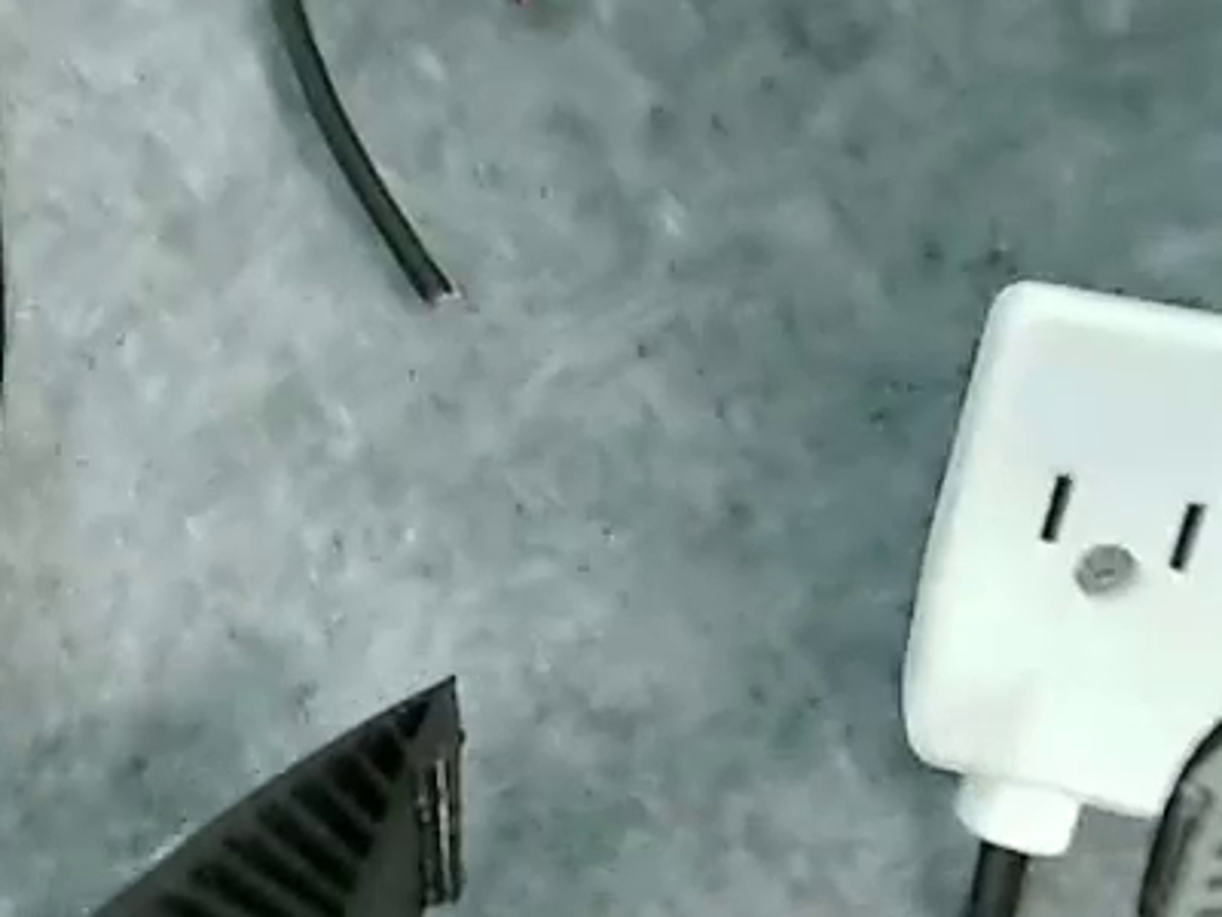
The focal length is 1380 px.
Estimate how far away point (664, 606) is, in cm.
16.0
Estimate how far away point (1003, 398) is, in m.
0.133
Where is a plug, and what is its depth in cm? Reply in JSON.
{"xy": [1134, 450], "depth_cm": 13.0}
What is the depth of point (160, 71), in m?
0.169
